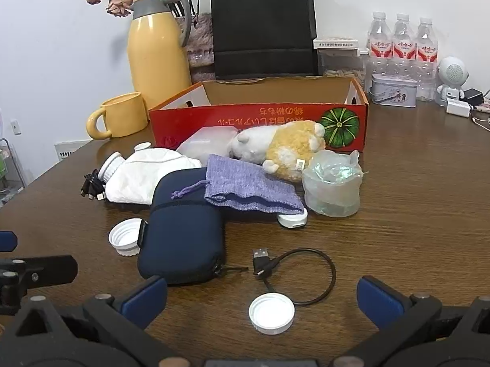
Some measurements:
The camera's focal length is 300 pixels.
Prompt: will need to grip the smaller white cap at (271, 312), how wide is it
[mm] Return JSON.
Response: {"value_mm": 30}

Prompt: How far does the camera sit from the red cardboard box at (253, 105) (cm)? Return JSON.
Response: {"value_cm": 39.1}

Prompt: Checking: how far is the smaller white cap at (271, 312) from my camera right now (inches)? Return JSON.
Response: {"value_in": 7.5}

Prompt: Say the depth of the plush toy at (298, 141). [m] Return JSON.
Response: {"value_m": 0.298}

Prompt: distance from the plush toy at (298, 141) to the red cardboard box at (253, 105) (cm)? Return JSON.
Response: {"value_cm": 12.7}

